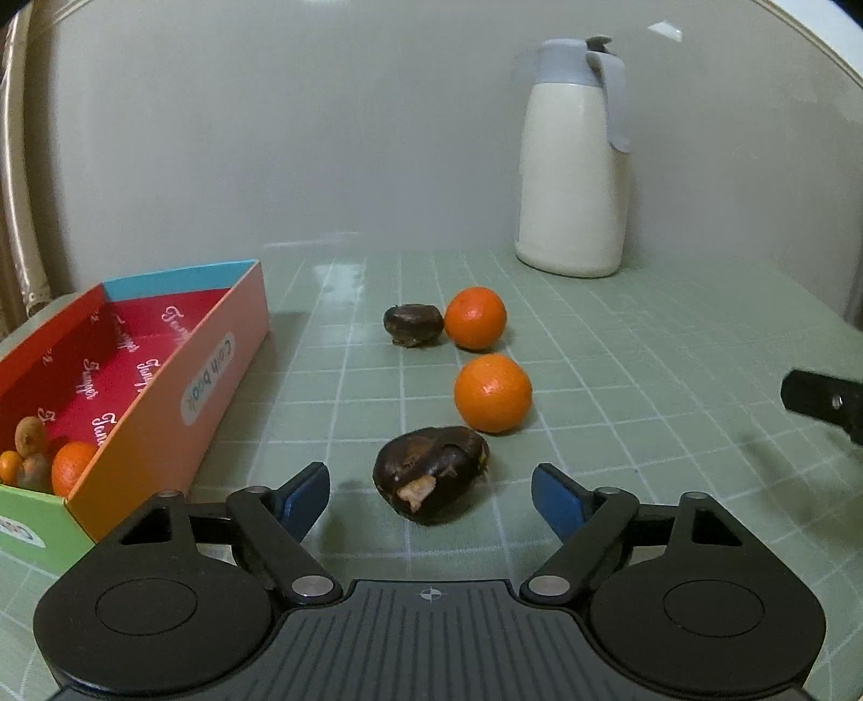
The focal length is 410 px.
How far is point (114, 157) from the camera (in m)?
0.393
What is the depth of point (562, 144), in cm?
33.1
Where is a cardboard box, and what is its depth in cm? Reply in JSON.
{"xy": [139, 368], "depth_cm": 24.5}
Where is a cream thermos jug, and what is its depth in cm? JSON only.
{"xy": [573, 166], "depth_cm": 33.7}
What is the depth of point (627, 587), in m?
0.056
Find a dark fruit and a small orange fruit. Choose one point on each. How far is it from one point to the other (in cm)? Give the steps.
Dark fruit: pixel (424, 468), depth ~ 14.1 cm
Small orange fruit: pixel (492, 392), depth ~ 18.1 cm
Gap in the image plane ~ 3.9 cm
Depth gap = 18.1 - 14.1 = 4.0 cm
Straight-line distance = sqrt(gap in the image plane**2 + depth gap**2) = sqrt(3.9**2 + 4.0**2) = 5.6 cm
